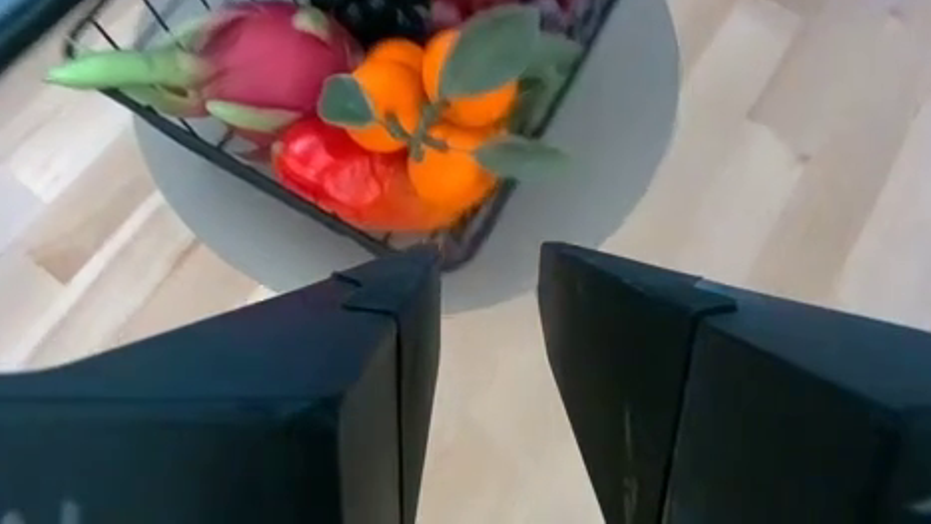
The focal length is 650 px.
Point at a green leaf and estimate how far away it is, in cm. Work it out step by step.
Position in the image: (345, 108)
Endpoints: (345, 74), (345, 126)
Apparent span = 126 − 74 = 52 px
True span ≈ 2.2 cm
Distance from the camera = focal length × true span / apparent span = 650 × 2.2 / 52 = 27.5 cm
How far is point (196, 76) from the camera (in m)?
0.296
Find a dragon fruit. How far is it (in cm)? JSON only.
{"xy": [238, 68], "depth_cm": 30.6}
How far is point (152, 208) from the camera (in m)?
0.400
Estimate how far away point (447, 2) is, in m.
0.326
